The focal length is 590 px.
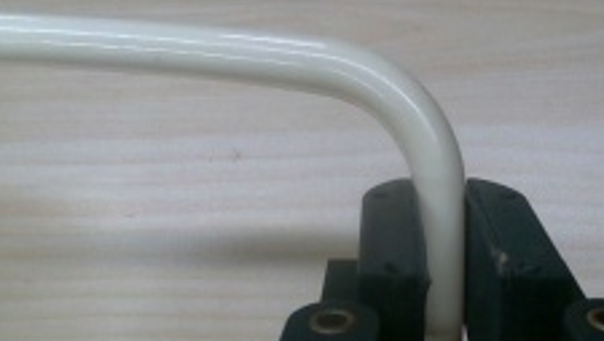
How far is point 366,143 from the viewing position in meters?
0.23

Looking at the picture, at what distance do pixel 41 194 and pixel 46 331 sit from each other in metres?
0.06

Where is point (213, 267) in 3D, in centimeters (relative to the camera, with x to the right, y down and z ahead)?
(-3.4, 3.9, 23.8)

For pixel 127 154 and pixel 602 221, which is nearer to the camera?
pixel 602 221

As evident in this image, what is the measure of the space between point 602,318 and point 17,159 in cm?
26.1

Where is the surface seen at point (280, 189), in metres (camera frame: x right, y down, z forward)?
(-0.008, 0.008, 0.238)

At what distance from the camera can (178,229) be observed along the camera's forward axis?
24.6 centimetres

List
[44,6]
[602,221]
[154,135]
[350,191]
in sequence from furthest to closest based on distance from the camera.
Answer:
[44,6] > [154,135] > [350,191] > [602,221]

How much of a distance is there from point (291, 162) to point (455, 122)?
68 millimetres

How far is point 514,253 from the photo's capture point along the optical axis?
0.252ft

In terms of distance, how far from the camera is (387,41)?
0.789 feet

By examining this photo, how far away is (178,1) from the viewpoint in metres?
0.27

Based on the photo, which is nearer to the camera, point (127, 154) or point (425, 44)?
point (425, 44)

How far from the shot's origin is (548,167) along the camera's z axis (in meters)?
0.21

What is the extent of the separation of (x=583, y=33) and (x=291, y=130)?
0.12m

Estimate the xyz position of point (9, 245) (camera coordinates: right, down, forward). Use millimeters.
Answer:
(-122, 32, 264)

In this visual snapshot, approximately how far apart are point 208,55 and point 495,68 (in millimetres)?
156

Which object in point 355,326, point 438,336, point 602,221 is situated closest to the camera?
point 355,326

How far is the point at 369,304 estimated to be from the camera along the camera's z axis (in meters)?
0.08

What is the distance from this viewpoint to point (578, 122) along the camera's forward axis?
212mm

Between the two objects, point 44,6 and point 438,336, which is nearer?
point 438,336

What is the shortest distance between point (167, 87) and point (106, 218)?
0.06m

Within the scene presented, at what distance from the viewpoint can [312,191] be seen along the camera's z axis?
235 millimetres
